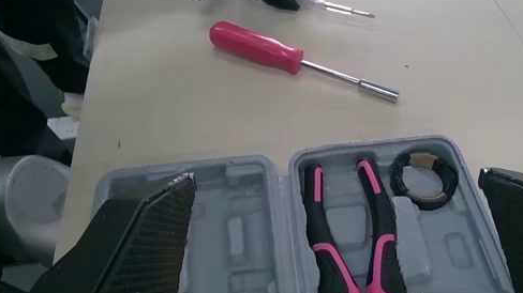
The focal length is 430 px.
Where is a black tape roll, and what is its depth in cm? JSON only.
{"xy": [420, 159], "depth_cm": 30.0}
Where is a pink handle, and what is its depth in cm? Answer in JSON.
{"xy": [247, 44], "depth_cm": 36.6}
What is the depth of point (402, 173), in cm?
29.2
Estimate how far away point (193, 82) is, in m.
0.362
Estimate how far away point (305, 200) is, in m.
0.278
